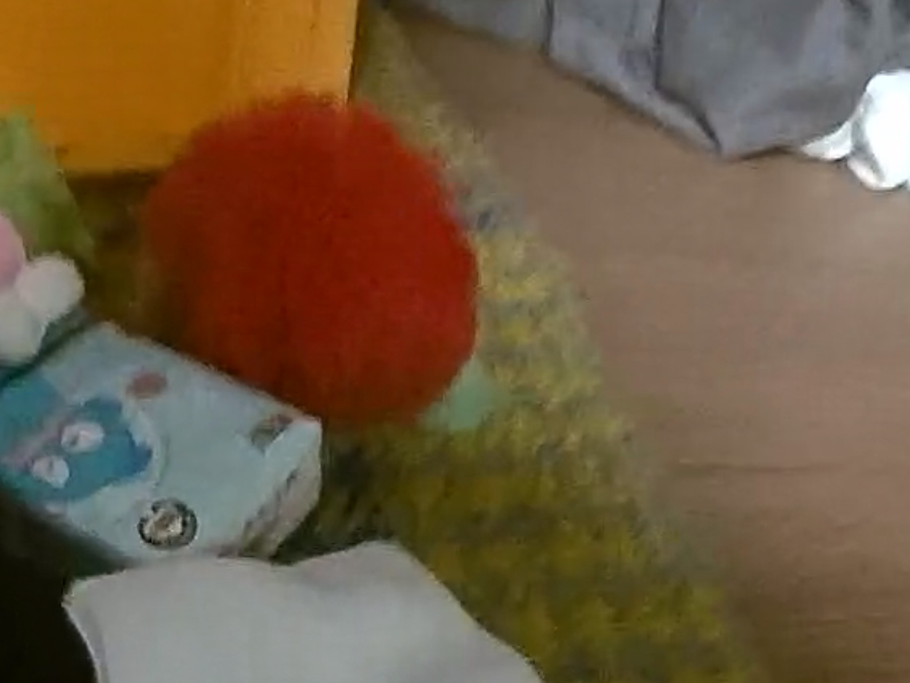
Looking at the gripper camera image, is the red ball narrower than 6 cm? Reply YES or NO. NO
Toward which side of the image, left or right, must the red ball move to be horizontally centred? Right
